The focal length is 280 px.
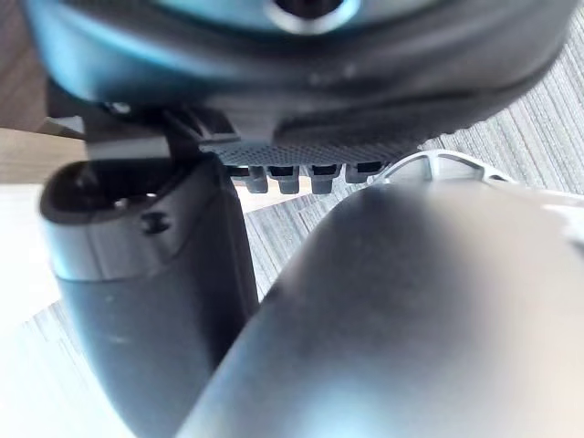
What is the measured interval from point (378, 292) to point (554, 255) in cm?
5.9

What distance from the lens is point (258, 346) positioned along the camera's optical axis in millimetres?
59

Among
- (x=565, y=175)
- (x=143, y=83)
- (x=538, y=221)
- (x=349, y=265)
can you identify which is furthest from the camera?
(x=565, y=175)

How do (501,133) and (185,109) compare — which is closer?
(185,109)

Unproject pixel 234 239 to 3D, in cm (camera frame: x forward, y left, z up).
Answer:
(6.3, 1.5, -0.4)

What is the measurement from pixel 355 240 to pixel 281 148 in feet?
0.126

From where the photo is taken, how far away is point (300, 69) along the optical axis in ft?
0.150

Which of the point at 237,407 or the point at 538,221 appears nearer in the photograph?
the point at 237,407

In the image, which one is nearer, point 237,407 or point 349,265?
point 237,407

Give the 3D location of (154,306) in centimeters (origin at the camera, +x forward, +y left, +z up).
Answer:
(5.0, 2.6, -1.5)

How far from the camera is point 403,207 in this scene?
0.326 ft

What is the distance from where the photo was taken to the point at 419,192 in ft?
0.368

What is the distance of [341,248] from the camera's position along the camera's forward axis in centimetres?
8.4

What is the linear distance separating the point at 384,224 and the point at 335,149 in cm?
3.7

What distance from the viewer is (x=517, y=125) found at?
1.698ft

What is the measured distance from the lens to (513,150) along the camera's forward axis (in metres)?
0.525

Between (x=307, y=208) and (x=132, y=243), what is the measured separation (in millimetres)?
590

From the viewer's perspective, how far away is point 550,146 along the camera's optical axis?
1.670 ft

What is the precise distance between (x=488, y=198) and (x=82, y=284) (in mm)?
131

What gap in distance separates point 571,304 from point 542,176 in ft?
2.027

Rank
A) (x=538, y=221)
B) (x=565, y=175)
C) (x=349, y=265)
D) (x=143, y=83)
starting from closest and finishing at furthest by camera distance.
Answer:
(x=143, y=83) < (x=349, y=265) < (x=538, y=221) < (x=565, y=175)

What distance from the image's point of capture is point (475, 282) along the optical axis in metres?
0.064

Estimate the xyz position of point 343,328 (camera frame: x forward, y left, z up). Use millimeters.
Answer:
(58, -10, -22)
